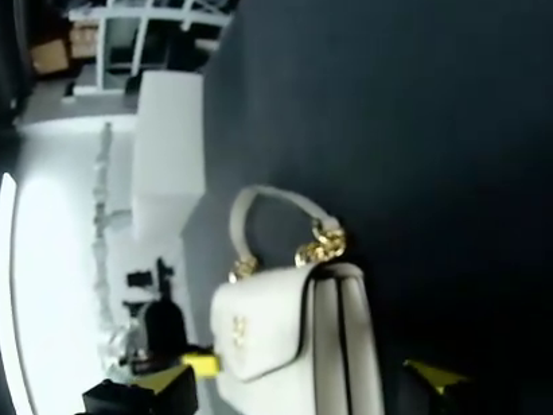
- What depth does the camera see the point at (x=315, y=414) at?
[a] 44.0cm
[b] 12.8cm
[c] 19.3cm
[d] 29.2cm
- b
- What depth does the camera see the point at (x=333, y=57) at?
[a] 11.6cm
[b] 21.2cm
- b
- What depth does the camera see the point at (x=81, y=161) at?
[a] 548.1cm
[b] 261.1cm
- b
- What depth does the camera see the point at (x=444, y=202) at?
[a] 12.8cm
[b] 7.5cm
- a
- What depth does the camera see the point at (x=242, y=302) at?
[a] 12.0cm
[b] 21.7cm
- b
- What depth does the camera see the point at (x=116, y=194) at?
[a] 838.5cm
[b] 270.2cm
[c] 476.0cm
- b
